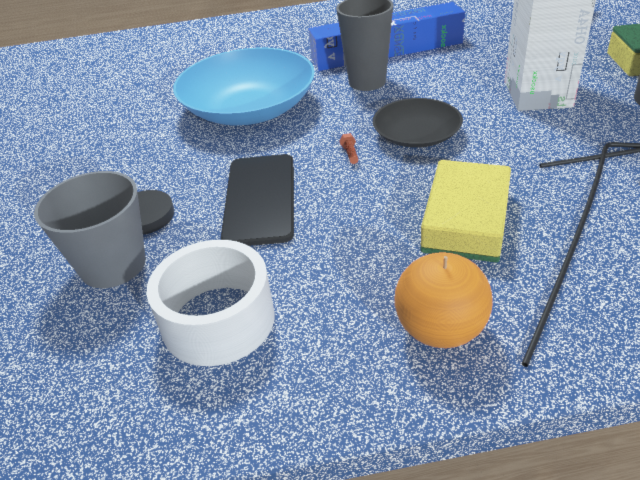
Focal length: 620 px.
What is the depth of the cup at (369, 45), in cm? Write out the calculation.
Actual size ~ 5.7 cm
Endpoints: (342, 45), (389, 45)
Apparent size = 389 - 342 = 47 px
Distance = focal length * actual size / apparent size = 620 * 5.7 / 47 = 75.2 cm
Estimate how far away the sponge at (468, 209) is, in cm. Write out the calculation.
Actual size ~ 6.8 cm
Endpoints: (427, 204), (505, 214)
Apparent size = sqrt((505 - 427)**2 + (214 - 204)**2) = 79 px
Distance = focal length * actual size / apparent size = 620 * 6.8 / 79 = 53.4 cm
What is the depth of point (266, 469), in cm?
40.6
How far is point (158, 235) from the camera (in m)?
0.60
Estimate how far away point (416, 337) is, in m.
0.45
